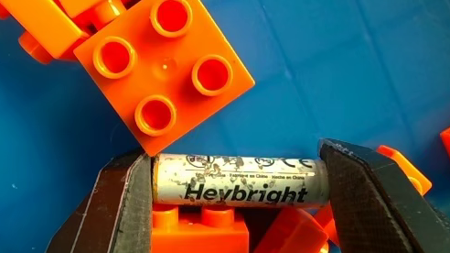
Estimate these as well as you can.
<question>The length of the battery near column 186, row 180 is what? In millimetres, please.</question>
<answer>48 mm</answer>
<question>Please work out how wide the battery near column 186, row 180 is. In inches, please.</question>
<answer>0.5 in</answer>
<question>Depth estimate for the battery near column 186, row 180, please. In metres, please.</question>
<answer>0.096 m</answer>
